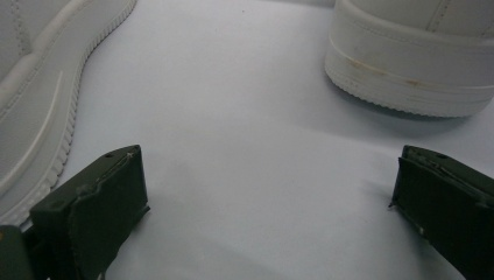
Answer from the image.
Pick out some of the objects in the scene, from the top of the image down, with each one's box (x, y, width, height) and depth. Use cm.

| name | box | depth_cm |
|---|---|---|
| white shoe | [325, 0, 169, 117] | 10.0 |
| white shoe | [0, 0, 136, 225] | 10.6 |

